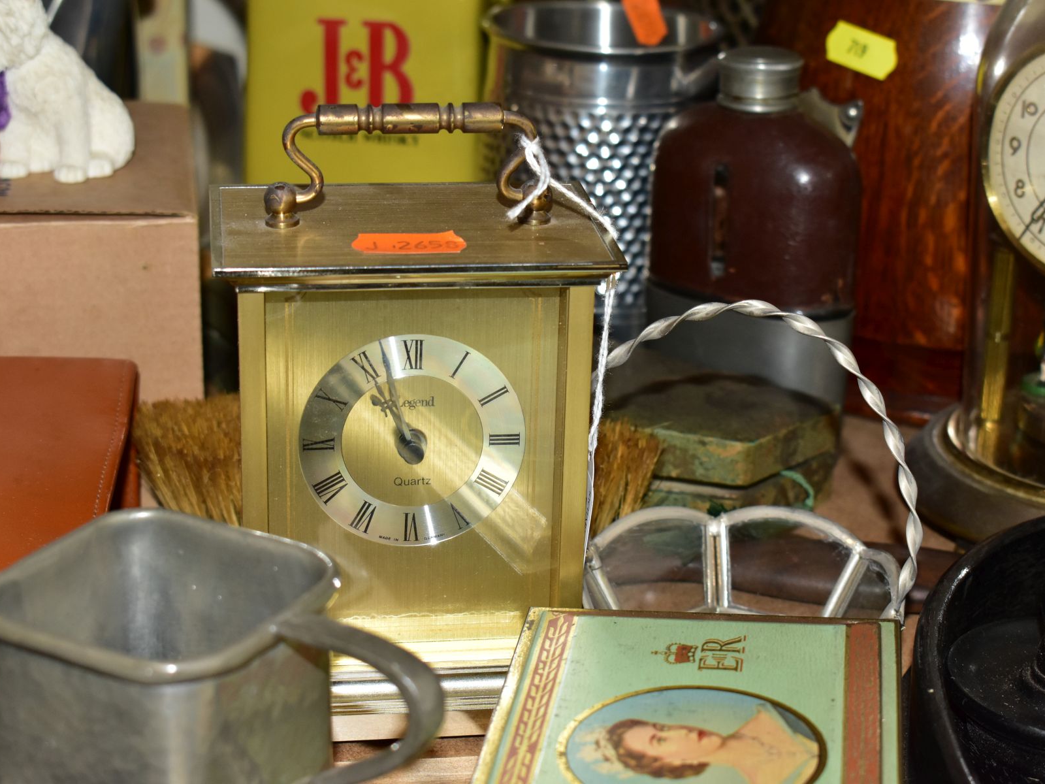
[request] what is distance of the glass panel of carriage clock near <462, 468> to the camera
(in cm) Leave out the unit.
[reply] 56.0
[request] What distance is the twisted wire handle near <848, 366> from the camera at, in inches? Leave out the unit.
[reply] 22.1
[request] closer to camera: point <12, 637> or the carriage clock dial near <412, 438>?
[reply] point <12, 637>
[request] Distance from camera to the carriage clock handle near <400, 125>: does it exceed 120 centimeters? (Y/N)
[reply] N
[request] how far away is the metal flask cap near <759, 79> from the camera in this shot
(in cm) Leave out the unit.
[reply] 73.4
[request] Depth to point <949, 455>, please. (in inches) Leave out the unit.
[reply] 27.5
